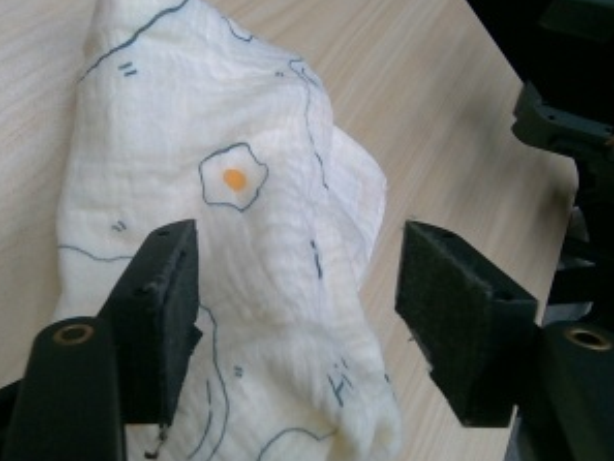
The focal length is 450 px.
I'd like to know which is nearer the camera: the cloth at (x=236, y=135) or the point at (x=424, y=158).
the cloth at (x=236, y=135)

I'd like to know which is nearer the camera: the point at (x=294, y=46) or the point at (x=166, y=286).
the point at (x=166, y=286)

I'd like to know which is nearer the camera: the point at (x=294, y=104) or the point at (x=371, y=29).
the point at (x=294, y=104)

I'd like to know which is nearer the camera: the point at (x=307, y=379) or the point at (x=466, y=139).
the point at (x=307, y=379)

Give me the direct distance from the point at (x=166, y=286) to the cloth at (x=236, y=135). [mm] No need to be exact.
approximately 104 millimetres

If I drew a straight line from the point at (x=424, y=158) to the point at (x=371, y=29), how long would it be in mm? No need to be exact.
approximately 85 millimetres

